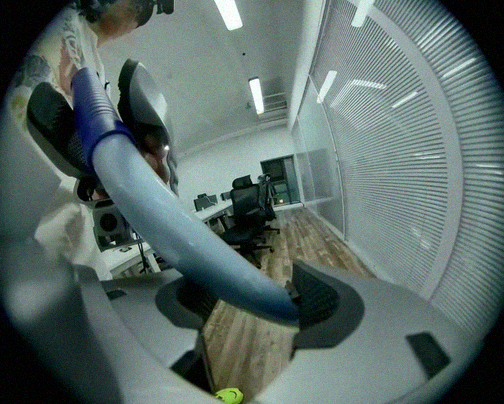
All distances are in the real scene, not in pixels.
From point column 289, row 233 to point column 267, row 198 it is eighty centimetres.
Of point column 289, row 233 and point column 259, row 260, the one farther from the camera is point column 289, row 233.
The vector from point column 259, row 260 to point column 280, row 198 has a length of three hundred fifteen centimetres.
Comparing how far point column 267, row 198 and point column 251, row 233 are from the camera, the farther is point column 267, row 198.
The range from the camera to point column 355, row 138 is eighty-four centimetres.
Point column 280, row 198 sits four hundred forty-two centimetres from the camera.
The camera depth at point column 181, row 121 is two hundred eighty-five centimetres.
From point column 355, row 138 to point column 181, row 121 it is four hundred twenty-four centimetres.
